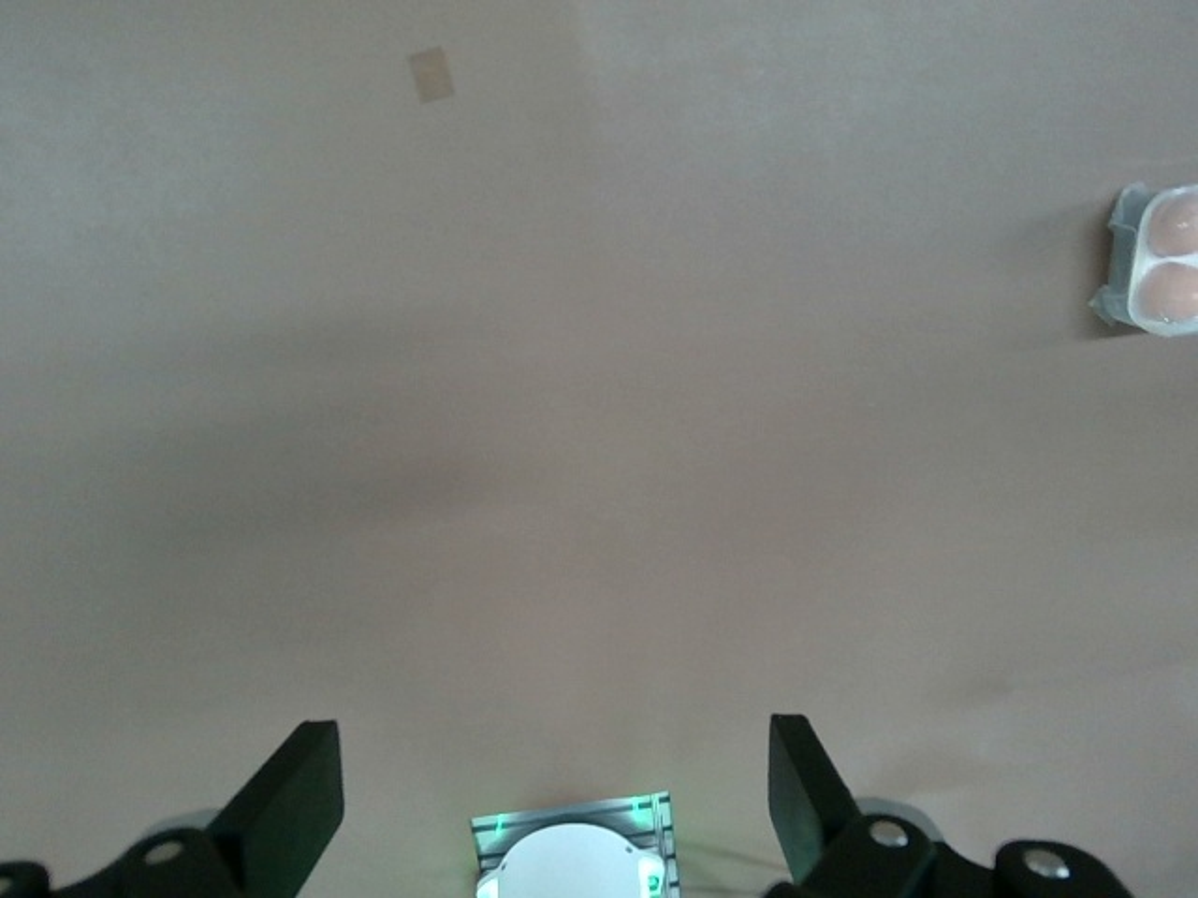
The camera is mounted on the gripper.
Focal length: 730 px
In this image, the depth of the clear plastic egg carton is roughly 0.52 m.
